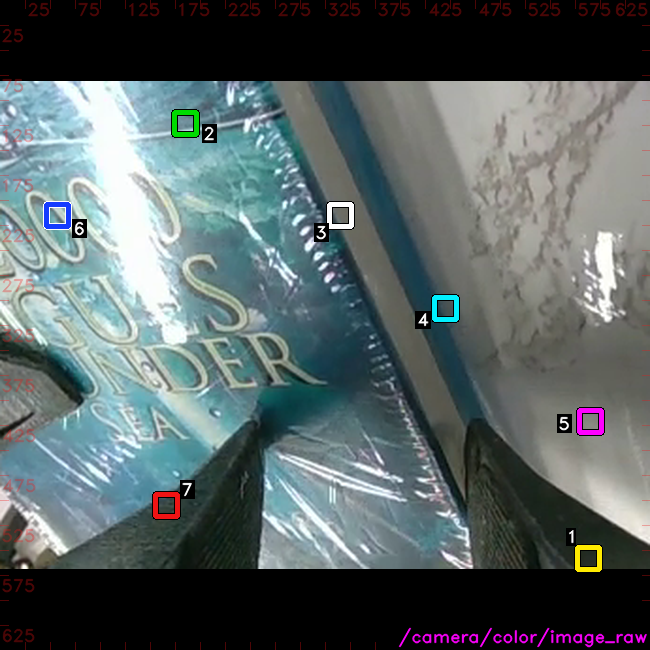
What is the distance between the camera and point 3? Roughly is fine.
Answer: Roughly 0.12 m.
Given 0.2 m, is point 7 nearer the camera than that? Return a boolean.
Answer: True
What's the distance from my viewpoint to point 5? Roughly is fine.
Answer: Roughly 0.12 m.
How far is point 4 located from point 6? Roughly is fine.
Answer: Roughly 0.08 m.
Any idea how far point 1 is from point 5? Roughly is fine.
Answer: Roughly 0.05 m.
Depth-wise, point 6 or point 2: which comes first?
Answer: Point 2.
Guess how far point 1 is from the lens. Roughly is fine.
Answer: Roughly 0.08 m.
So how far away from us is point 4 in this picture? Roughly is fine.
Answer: Roughly 0.14 m.
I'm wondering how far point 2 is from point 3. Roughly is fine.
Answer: Roughly 0.03 m.
